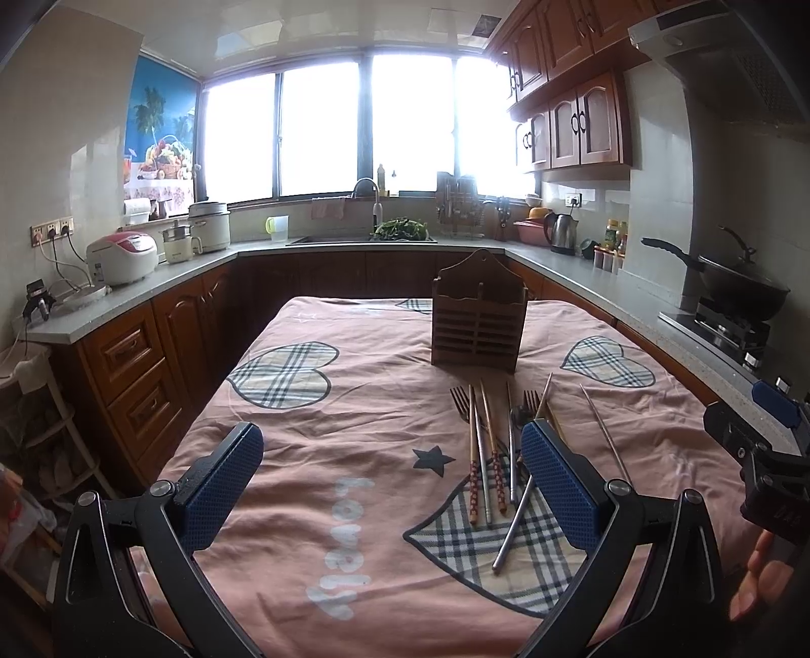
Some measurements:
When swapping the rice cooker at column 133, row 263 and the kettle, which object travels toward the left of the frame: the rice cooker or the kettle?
the kettle
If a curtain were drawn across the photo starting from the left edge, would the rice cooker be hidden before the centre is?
yes
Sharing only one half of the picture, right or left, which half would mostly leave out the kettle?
left
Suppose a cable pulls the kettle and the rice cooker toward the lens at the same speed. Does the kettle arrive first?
no
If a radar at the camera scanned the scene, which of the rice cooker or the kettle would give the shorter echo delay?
the rice cooker
